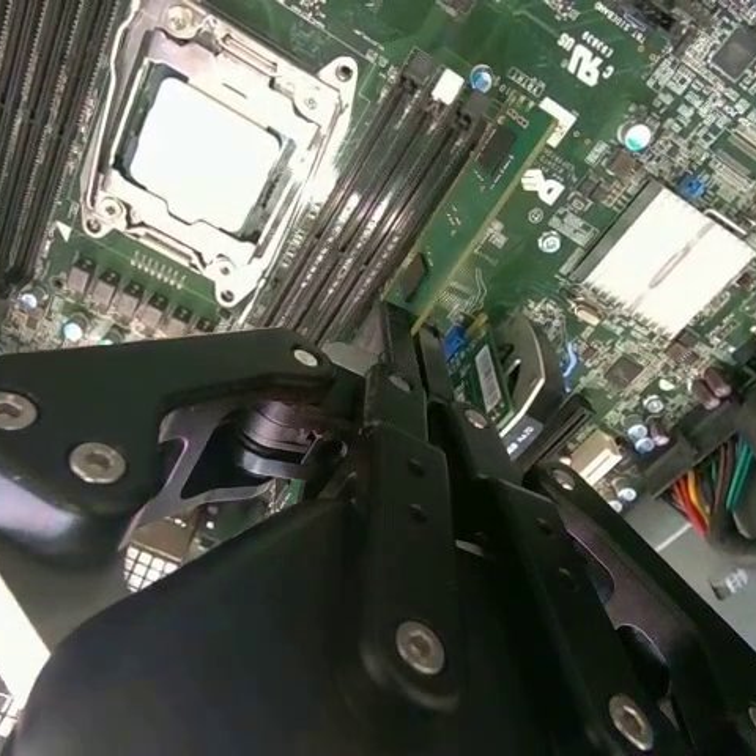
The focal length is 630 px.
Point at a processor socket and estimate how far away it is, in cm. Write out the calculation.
Location: (208, 150)
Endpoints: (97, 114), (321, 194)
Apparent span = √((321 − 97)² + (194 − 114)²) = 238 px
Actual span ≈ 8.1 cm
Depth = focal length × actual span / apparent span = 630 × 8.1 / 238 = 21.4 cm
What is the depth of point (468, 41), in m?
0.194
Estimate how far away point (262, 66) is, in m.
0.198
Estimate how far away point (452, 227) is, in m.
0.227
